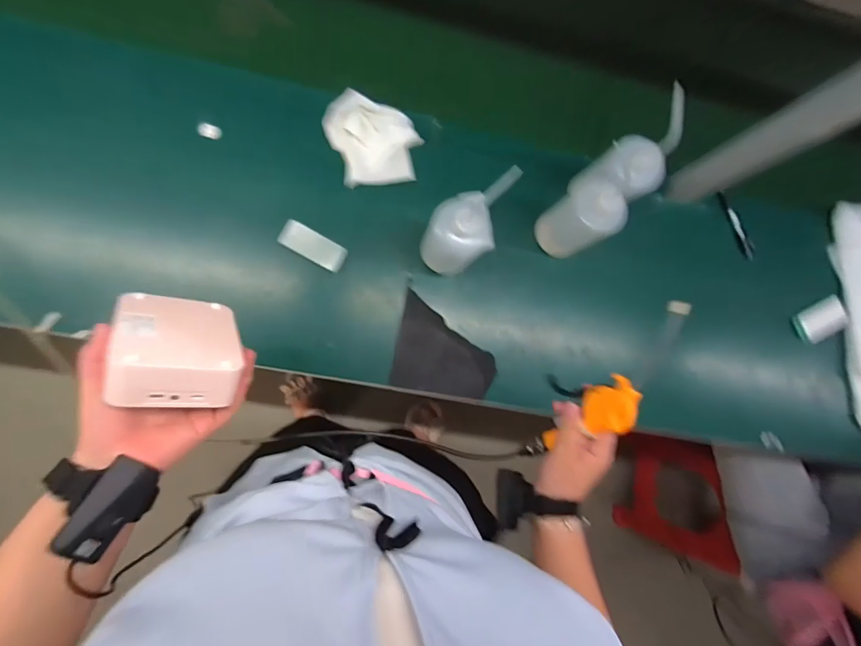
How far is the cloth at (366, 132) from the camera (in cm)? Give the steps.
Opposite edges: (326, 139), (423, 139)
Actual span ~ 15.5 cm
Span in pixels = 423 - 326 = 97 px
Focal length ~ 410 px
Distance = focal length * actual span / span in pixels = 410 * 15.5 / 97 = 65.5 cm
